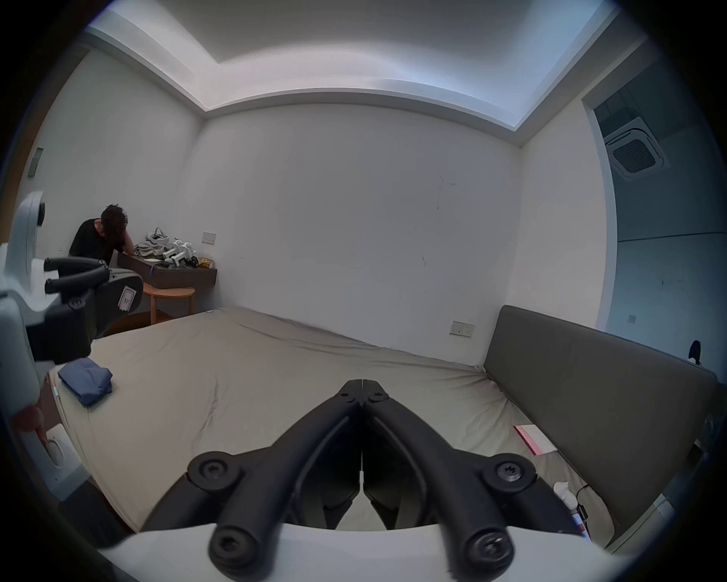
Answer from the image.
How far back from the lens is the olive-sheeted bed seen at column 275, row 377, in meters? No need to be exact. 0.79m
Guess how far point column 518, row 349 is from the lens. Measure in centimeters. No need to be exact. 102cm
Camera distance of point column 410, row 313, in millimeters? 1441mm
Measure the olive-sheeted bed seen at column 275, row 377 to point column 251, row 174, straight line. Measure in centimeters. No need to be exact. 162cm
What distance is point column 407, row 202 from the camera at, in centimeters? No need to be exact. 139cm
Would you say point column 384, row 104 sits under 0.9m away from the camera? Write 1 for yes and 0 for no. 0
